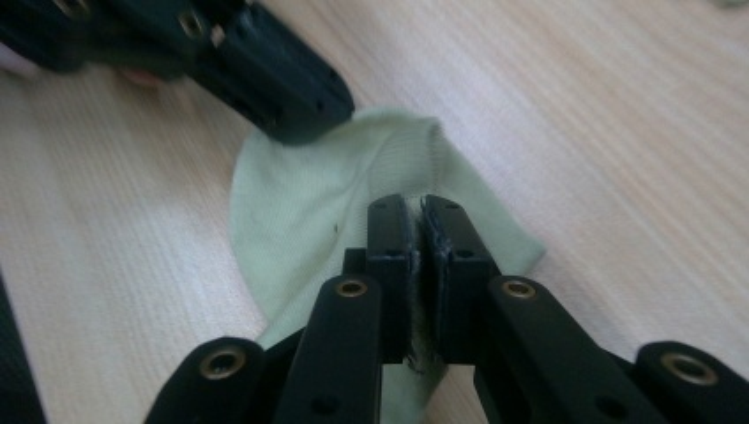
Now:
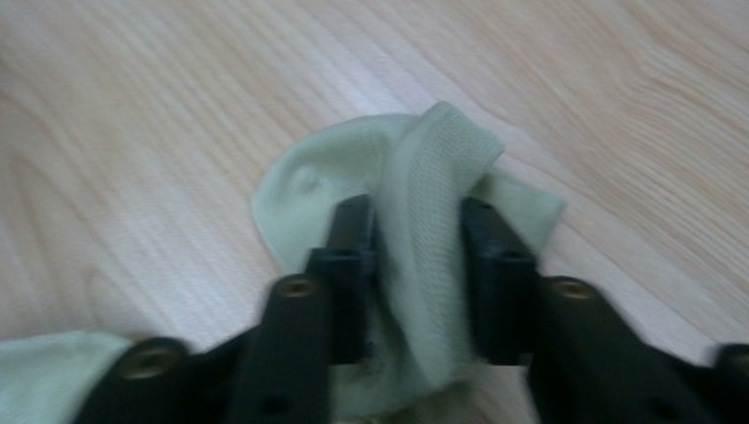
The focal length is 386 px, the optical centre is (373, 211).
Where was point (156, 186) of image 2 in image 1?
[409, 58]
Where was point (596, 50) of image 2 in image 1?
out of view
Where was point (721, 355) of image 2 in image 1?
on the gripper
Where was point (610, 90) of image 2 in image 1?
out of view
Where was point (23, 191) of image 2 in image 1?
hidden
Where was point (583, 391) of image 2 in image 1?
on the gripper
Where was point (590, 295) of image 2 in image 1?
on the gripper
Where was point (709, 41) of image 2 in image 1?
out of view
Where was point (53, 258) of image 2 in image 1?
hidden
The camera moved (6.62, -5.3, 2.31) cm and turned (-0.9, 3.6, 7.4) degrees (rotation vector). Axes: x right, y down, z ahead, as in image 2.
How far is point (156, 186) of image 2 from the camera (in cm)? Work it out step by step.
Same point in image 1: (409, 58)
Lens distortion: small
Corrected for the turn = (409, 58) rotated by (0.9, -3.6, -7.4) degrees = (364, 49)
Parallax in x = 364 - 156 = 208 px
Pixels from centre = 364 - 373 = -9 px
Depth = (focal length * move right - pixels from centre * move ahead) / parallax = (386 * 6.62 - (-9) * 2.31) / 208 = (2555.32 - (-20.79)) / 208 = 2576.11 / 208 = 12.4 cm
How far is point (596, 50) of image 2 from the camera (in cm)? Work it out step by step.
Same point in image 1: out of view, so can't triangulate
Depth: about 13.6 cm
